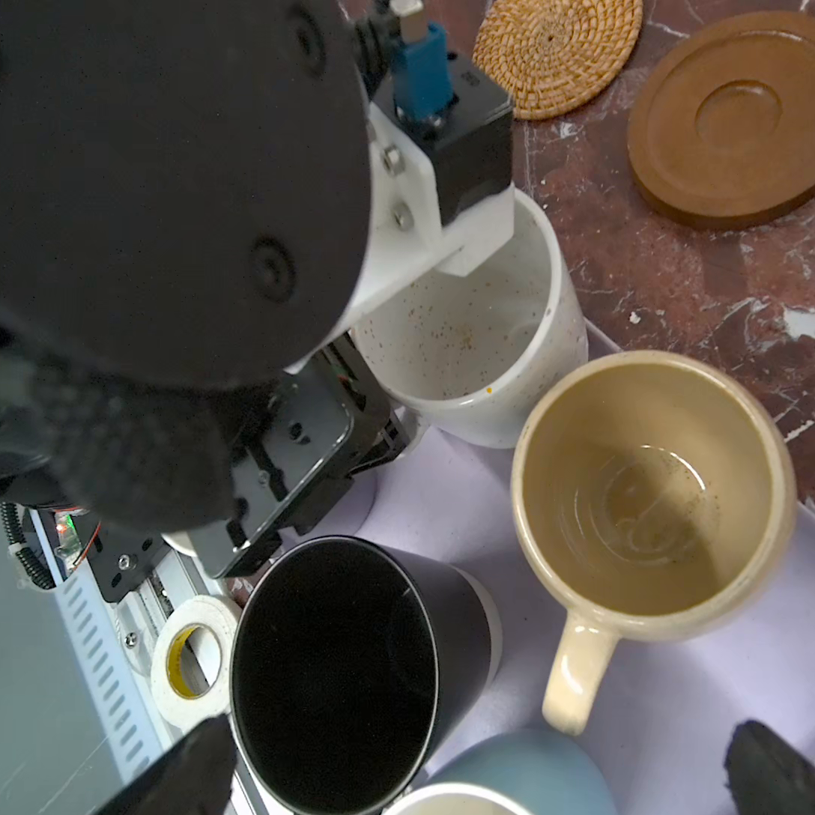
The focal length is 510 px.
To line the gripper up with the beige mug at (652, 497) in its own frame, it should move 8.1 cm right and 3.5 cm down.
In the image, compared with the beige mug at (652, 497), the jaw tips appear lower.
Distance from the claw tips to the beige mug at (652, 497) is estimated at 16.7 cm.
